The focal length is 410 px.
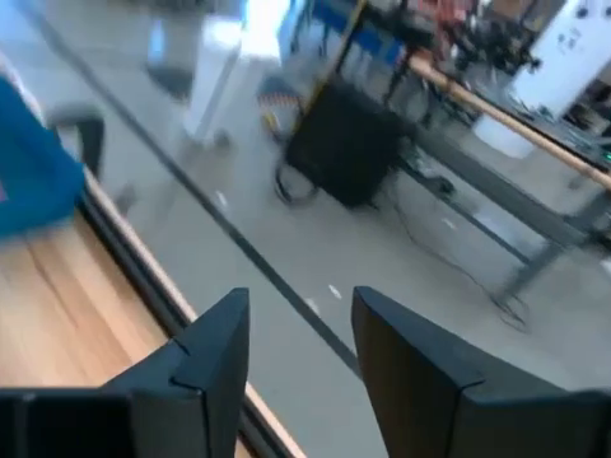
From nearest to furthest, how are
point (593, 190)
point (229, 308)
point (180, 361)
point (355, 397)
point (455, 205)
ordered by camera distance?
point (180, 361), point (229, 308), point (355, 397), point (593, 190), point (455, 205)

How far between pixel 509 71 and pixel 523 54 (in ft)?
0.394

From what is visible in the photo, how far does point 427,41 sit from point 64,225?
8.483 feet

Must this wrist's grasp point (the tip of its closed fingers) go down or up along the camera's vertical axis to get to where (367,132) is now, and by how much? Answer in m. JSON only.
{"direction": "up", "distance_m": 0.528}

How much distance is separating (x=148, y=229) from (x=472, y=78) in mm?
1949

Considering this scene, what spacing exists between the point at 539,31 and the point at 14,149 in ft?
13.202

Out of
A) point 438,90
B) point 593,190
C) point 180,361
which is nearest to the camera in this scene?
point 180,361

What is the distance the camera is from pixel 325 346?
1596 millimetres

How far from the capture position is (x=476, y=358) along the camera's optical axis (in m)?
0.070

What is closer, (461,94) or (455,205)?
(461,94)

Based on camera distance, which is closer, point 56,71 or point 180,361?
point 180,361

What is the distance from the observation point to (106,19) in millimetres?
3105

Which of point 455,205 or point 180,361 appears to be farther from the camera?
point 455,205

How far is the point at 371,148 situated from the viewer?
2.259 metres

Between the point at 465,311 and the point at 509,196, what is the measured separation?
65.1 centimetres

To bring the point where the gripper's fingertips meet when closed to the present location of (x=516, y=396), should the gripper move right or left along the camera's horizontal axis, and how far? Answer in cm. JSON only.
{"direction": "right", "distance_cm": 2.8}

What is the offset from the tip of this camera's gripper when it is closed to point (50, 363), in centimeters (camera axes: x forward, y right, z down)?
(19.4, -20.1, 8.7)

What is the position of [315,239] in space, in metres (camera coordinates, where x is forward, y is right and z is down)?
(2.100, 0.043, 0.055)

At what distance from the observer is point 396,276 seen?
2160 mm

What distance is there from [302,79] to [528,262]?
2.553 metres

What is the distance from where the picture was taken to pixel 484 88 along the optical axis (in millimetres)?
2408

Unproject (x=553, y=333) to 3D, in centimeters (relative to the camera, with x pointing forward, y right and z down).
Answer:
(242.3, 138.0, 59.0)

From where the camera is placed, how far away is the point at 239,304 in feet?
0.300

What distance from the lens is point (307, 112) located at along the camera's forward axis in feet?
7.477

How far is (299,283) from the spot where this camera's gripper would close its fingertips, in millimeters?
1708

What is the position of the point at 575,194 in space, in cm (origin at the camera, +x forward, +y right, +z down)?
(225.3, 139.3, -18.1)

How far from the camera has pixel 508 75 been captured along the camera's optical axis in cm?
269.1
